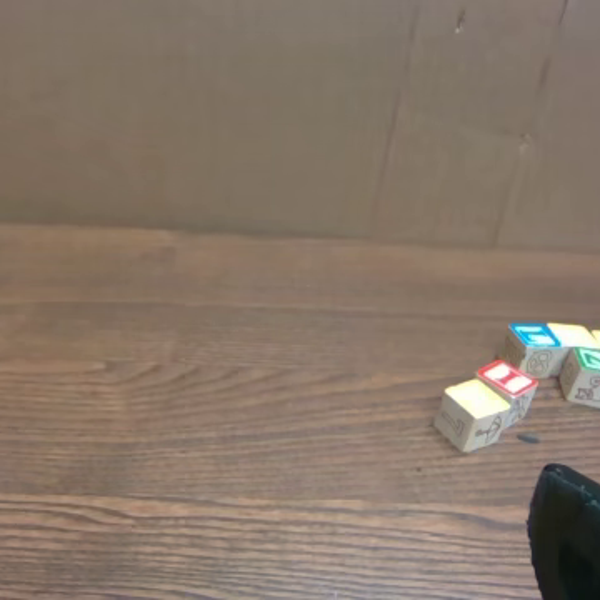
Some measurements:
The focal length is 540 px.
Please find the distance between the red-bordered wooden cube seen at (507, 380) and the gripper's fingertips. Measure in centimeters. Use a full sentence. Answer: The straight-line distance between the gripper tips and the red-bordered wooden cube seen at (507, 380) is 31.2 cm.
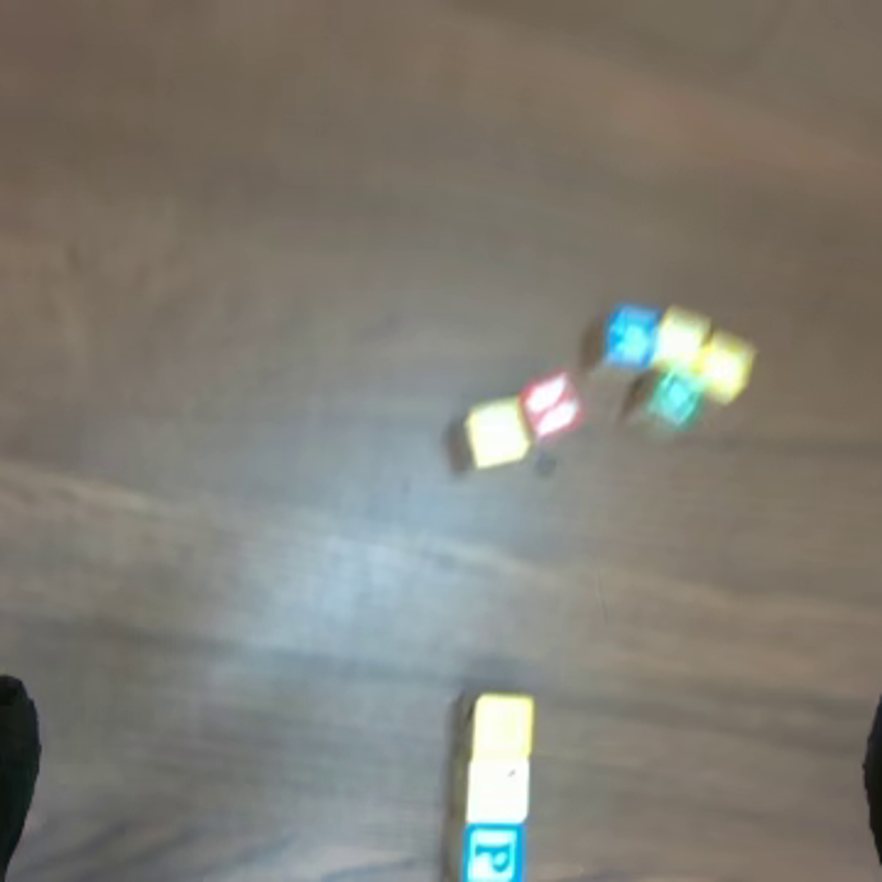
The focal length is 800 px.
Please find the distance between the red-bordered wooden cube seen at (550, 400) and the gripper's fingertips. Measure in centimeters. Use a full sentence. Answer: The straight-line distance between the gripper tips and the red-bordered wooden cube seen at (550, 400) is 36.9 cm.
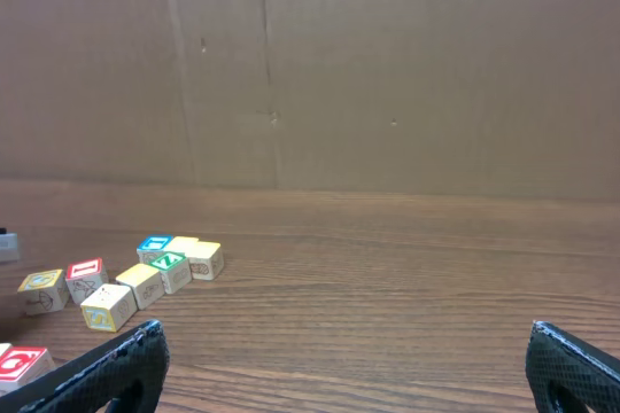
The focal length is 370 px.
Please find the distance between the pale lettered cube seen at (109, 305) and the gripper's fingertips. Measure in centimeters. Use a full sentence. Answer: The straight-line distance between the gripper tips and the pale lettered cube seen at (109, 305) is 32.3 cm.
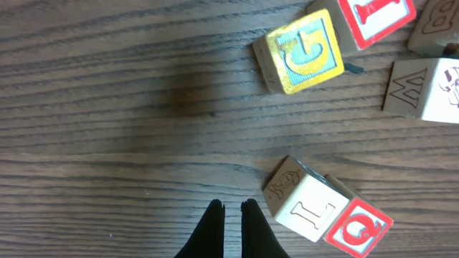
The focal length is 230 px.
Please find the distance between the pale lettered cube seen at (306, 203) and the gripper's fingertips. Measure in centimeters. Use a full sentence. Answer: The straight-line distance between the gripper tips and the pale lettered cube seen at (306, 203) is 4.8 cm.
